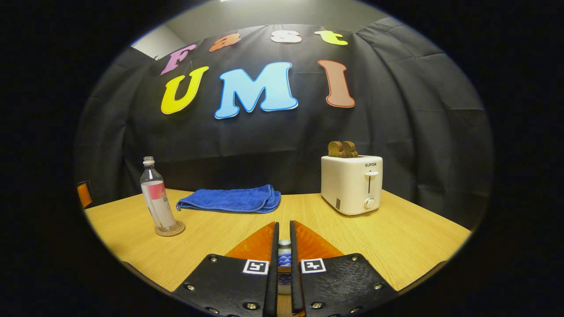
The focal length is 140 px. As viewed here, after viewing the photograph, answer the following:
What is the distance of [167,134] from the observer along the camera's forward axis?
0.515 meters

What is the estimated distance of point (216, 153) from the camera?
53.5 centimetres

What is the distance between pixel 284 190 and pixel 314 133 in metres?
0.281

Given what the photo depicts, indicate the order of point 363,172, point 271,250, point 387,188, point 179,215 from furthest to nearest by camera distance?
point 387,188 → point 179,215 → point 363,172 → point 271,250

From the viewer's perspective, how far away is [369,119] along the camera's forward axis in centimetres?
53.1

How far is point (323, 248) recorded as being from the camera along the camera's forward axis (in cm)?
8.4

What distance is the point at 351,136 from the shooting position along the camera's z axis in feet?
1.762

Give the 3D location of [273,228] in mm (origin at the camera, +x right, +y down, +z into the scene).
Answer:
(-8, 74, 125)

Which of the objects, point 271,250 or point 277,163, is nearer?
point 271,250

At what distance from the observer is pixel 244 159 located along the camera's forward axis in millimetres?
536

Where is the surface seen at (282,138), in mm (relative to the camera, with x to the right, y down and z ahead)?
(0, -101, 528)

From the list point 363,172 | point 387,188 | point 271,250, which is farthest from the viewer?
point 387,188

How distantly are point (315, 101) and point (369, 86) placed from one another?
0.343 metres

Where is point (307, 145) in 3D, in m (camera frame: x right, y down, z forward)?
(0.098, -0.070, 0.533)

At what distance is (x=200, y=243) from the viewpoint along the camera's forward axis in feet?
0.674

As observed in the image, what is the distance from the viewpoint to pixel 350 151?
36.9 cm

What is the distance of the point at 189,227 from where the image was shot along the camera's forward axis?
262mm

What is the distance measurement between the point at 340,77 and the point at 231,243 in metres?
0.810

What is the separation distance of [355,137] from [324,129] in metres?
0.148

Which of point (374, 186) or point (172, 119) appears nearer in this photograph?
point (374, 186)

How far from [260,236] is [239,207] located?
310 mm

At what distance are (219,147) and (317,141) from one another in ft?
1.293
